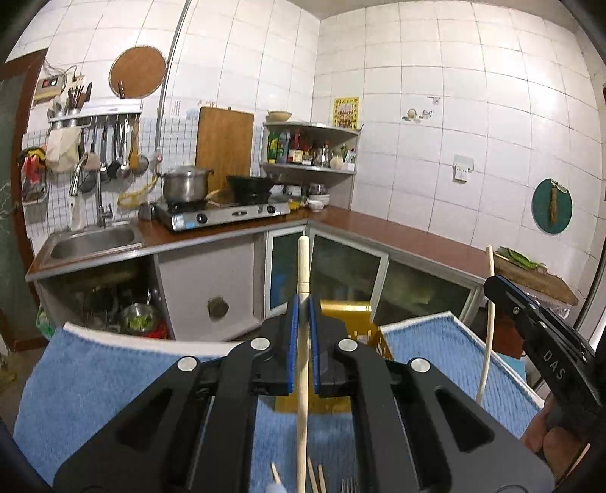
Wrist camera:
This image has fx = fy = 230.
- Camera distance of point [164, 283]? Tell me briefly.
- The camera is 0.92m from point [164, 283].
- What depth would a depth sensor at the camera report for point [413, 229]? Tell me briefly.
- Maybe 1.51m.
- depth from camera for point [288, 170]
Tell me briefly.
- Approximately 1.86m.
- Which one's nearer, point [256, 122] or point [288, 441]? Tell me briefly.
- Closer: point [288, 441]
- Depth estimate for point [366, 94], please. Tell me briefly.
- It's roughly 1.57m from the lens.
- what depth is point [455, 260] at
Tell me briefly.
- Looks like 0.99m.
